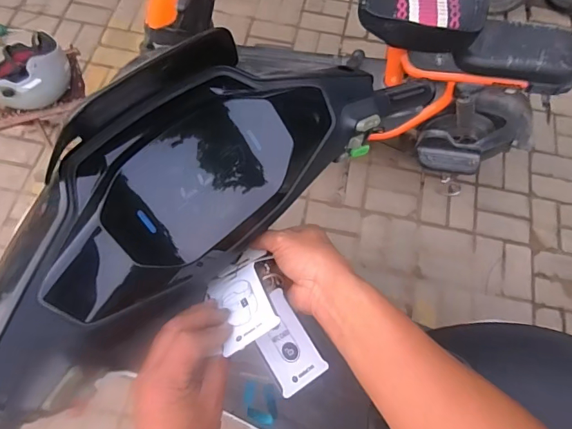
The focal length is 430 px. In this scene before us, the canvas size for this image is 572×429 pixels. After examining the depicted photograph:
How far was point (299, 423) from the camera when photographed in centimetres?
93.8

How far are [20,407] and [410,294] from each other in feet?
4.063

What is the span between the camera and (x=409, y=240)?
57.40 inches

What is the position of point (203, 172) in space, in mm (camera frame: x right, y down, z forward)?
(-71, -36, 370)

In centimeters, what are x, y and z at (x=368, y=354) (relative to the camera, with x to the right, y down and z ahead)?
(6.5, 11.0, 34.0)

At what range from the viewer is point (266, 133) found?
395mm

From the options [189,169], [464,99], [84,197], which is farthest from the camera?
[464,99]

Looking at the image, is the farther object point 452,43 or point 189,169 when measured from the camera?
point 452,43

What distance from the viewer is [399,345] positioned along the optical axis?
0.326 meters

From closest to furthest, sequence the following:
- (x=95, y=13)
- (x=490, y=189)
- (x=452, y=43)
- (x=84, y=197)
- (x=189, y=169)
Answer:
1. (x=84, y=197)
2. (x=189, y=169)
3. (x=452, y=43)
4. (x=490, y=189)
5. (x=95, y=13)

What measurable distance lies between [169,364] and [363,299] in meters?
0.157

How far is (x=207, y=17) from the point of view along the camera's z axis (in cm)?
105.8

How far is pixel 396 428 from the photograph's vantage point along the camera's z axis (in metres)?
0.324

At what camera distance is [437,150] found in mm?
1317

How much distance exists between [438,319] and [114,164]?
1.285m

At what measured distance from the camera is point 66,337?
0.300 metres

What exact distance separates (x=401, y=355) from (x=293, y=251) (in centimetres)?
12.4

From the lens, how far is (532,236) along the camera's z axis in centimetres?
150.1

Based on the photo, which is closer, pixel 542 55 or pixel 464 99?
pixel 542 55

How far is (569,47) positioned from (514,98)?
0.170 meters

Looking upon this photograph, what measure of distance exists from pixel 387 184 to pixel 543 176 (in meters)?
0.583

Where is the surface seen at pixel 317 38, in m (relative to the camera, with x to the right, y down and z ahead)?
(0.133, -0.733, 1.796)

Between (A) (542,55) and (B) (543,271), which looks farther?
(B) (543,271)
